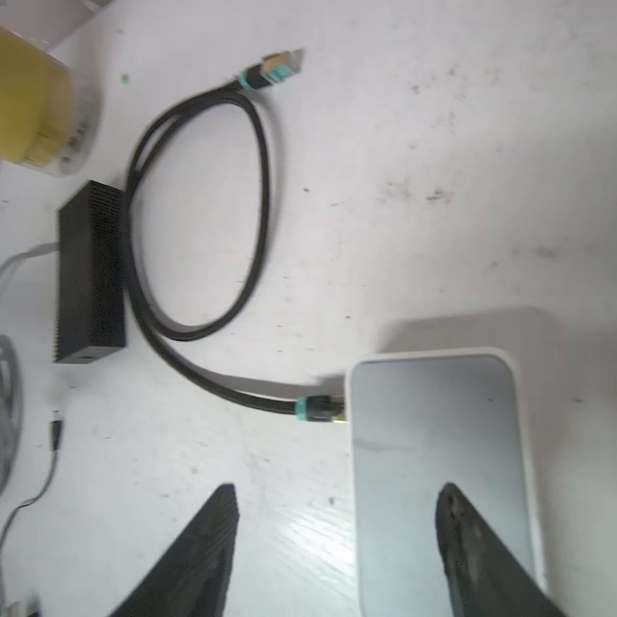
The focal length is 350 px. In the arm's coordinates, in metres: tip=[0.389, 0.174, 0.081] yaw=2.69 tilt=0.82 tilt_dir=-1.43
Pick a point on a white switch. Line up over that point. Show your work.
White switch: pixel (433, 454)
Where the gripper would land: (399, 462)
Offset right in the image ≈ 0.013 m
Offset up in the image ≈ 0.004 m
Image right, in the arm's axes = (cos(yaw), sin(yaw)) = (cos(2.69), sin(2.69)) = (-0.900, 0.436)
Image up, in the arm's axes = (-sin(yaw), cos(yaw)) = (-0.436, -0.900)
Move = offset right × image right + offset up × image up = 0.013 × (-0.900, 0.436) + 0.004 × (-0.436, -0.900) = (-0.013, 0.002) m
Target = tip + move = (0.389, 0.174) + (-0.013, 0.002) = (0.376, 0.176) m
Length of the move = √((-0.013)² + 0.002²) = 0.013 m
Lined up to begin with (within 0.02 m)? 0.013 < 0.02, so yes
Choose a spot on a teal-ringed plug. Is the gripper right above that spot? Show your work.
Teal-ringed plug: pixel (316, 410)
Where the gripper would land: (399, 462)
Offset right in the image ≈ -0.045 m
Offset up in the image ≈ 0.016 m
Image right, in the arm's axes = (cos(yaw), sin(yaw)) = (cos(2.69), sin(2.69)) = (-0.900, 0.436)
Image up, in the arm's axes = (-sin(yaw), cos(yaw)) = (-0.436, -0.900)
Move = offset right × image right + offset up × image up = -0.045 × (-0.900, 0.436) + 0.016 × (-0.436, -0.900) = (0.034, -0.034) m
Target = tip + move = (0.389, 0.174) + (0.034, -0.034) = (0.423, 0.140) m
Length of the move = √(0.034² + (-0.034)²) = 0.048 m
Lined up (within 0.02 m)? 0.048 ≥ 0.02, so no
